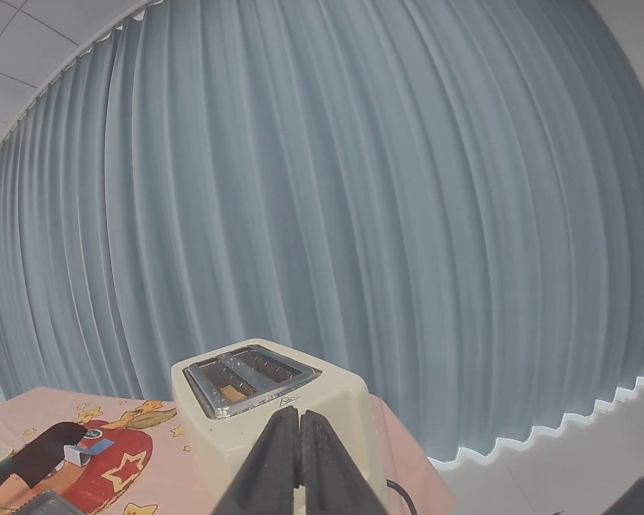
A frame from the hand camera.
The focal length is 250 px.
Q1. Given the toaster at <264, 395> and the point at <150, 386>, return the one farther from the camera. Answer in a sentence.
A1. Between the toaster at <264, 395> and the point at <150, 386>, the object deeper in the scene is the point at <150, 386>.

Q2. Depth of the point at <474, 430> from the viewer? (Unit: cm) Answer in a sentence.
A2. Along the camera's viewing axis, the point at <474, 430> is 87.7 centimeters out.

Q3. distance from the point at <474, 430> to the toaster at <264, 395>? (Unit: cm) Reply in plain English.
A3. Straight-line distance, the point at <474, 430> to the toaster at <264, 395>: 121.7 centimeters.

Q4. what is distance of the point at <113, 196> to the camera
(Unit: cm) Answer in a sentence.
A4. By my estimate, the point at <113, 196> is 97.2 centimeters from the camera.

Q5. Find the distance between the point at <259, 241> and the camera. (Unit: cm) Answer in a sentence.
A5. In camera coordinates, the point at <259, 241> has a depth of 91.4 centimeters.

Q6. What depth would a depth sensor at the camera report for the point at <426, 298>? (Unit: cm) Tell me briefly.
A6. The depth at the point at <426, 298> is 87.7 centimeters.

